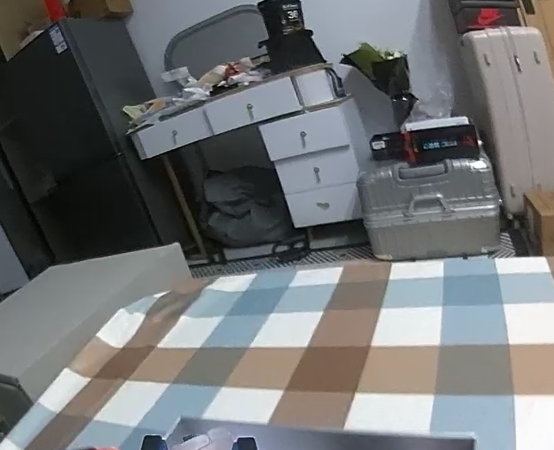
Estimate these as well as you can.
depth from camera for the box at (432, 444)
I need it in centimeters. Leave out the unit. 18.3
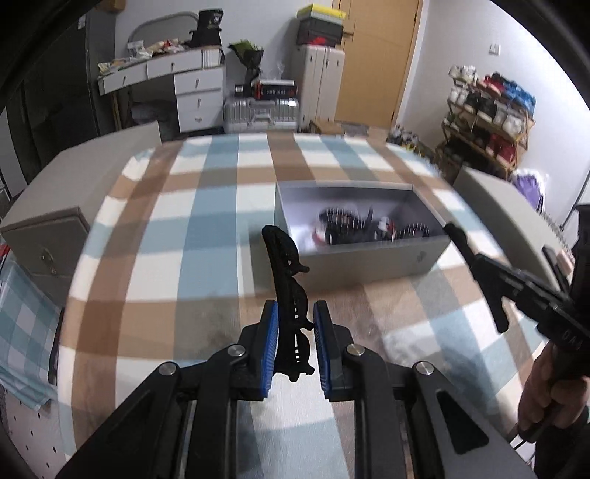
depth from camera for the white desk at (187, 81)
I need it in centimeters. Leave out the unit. 106.8
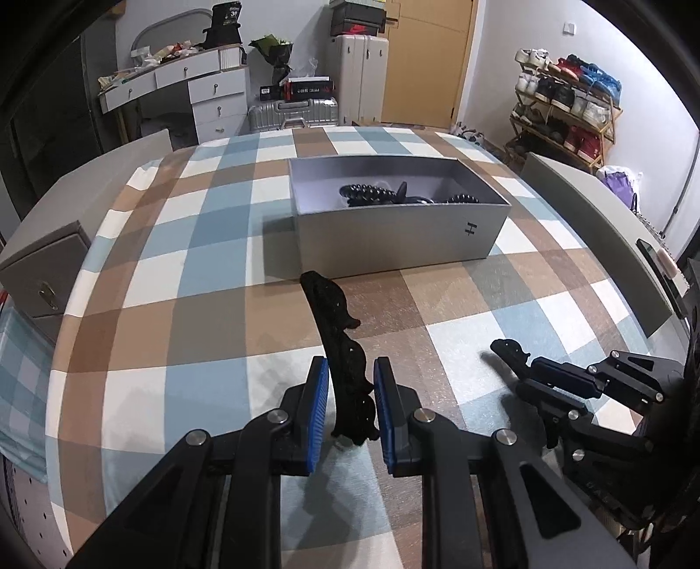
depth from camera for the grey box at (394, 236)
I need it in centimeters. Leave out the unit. 19.3
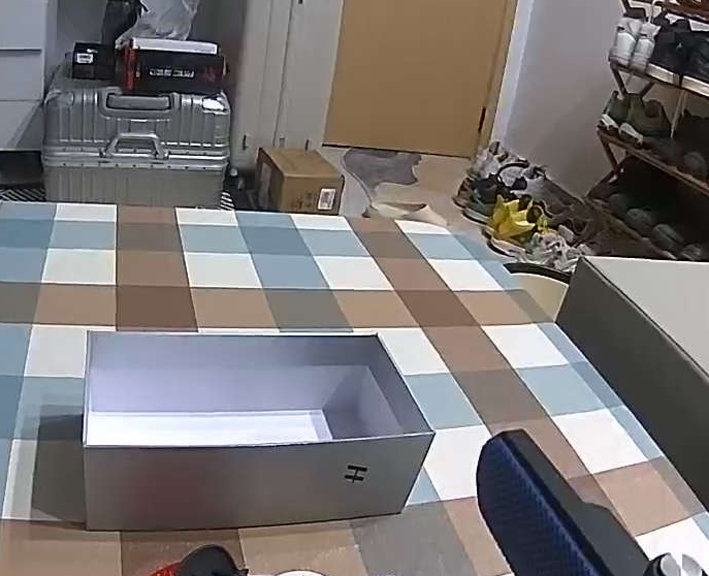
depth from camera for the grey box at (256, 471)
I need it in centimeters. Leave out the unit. 30.5
